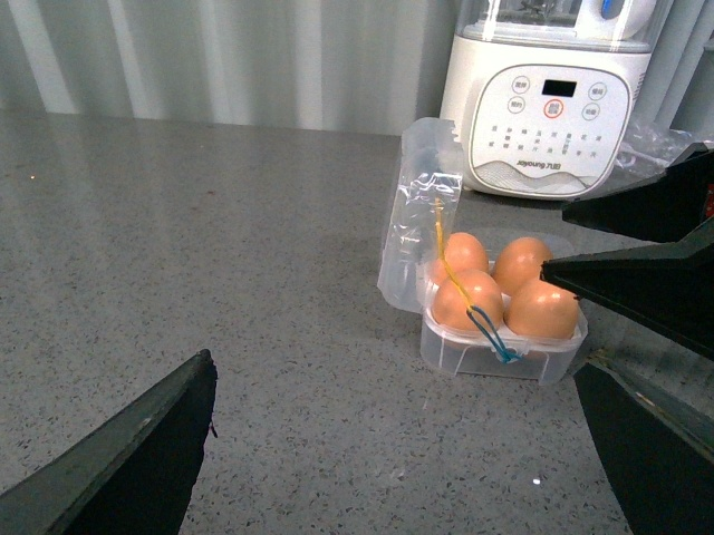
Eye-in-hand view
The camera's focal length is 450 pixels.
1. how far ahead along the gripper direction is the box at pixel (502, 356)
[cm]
12.7cm
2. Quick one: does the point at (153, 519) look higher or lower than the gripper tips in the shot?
Lower
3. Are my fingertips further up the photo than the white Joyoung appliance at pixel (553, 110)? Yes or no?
No
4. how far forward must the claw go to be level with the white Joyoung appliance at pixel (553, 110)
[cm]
40.4cm
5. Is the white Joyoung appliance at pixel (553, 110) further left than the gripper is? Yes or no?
No
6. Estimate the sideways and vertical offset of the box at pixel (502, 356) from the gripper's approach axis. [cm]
7.8cm to the right, 10.5cm down
